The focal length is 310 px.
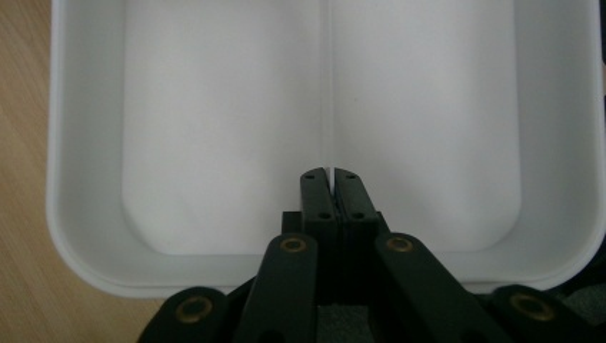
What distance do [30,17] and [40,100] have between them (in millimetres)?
65

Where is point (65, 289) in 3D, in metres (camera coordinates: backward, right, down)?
(-0.214, -0.165, 0.082)

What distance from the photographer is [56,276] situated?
0.703ft

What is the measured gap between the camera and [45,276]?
21.3 cm

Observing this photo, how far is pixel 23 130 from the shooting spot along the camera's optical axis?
224mm

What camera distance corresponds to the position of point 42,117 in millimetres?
227

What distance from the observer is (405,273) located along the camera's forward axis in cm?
6.4

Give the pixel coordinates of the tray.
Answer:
(215,143)

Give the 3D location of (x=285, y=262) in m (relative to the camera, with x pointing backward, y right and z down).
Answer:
(-0.067, -0.004, 0.020)

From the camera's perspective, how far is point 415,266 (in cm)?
6.5

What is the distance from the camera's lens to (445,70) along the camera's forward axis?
19.4 cm

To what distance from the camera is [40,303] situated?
0.211 meters

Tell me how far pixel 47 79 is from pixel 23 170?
7.0 cm

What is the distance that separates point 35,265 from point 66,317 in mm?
43
